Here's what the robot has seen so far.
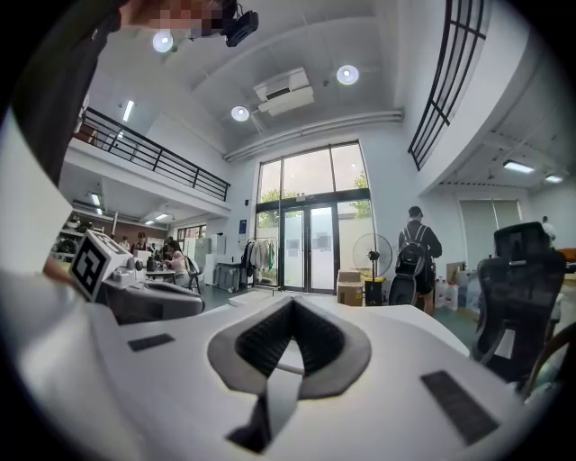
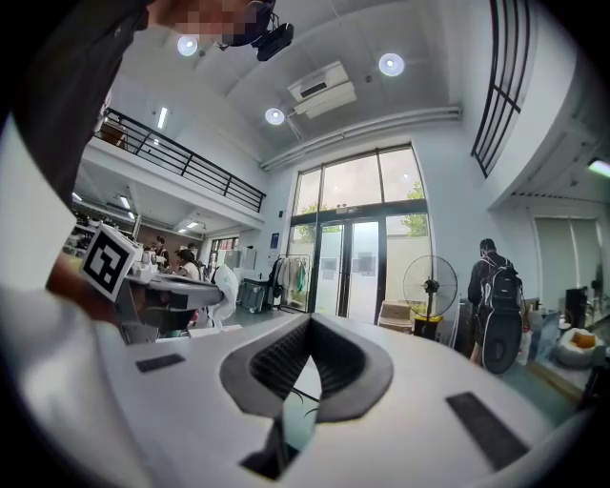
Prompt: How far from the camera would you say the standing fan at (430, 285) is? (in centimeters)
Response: 151 centimeters

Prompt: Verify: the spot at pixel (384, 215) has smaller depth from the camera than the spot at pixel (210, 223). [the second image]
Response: yes

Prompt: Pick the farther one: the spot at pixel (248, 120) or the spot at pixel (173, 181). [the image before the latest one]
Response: the spot at pixel (248, 120)

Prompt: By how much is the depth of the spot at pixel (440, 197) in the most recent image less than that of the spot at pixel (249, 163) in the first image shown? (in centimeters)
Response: 262 centimeters

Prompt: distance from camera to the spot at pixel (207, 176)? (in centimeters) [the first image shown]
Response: 411 centimeters

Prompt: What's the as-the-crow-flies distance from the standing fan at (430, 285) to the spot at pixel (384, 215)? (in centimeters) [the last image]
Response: 187 centimeters

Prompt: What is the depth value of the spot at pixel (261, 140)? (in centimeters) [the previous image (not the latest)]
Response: 414 centimeters

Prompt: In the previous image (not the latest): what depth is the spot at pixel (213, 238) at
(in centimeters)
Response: 438 centimeters

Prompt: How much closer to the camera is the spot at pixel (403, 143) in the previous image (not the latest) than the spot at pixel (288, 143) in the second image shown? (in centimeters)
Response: 204 centimeters

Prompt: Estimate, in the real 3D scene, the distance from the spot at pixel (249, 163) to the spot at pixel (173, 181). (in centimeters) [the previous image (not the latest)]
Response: 277 centimeters

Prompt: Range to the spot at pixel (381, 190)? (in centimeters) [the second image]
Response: 317 centimeters

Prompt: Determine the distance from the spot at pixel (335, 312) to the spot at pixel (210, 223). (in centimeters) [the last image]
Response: 563 centimeters

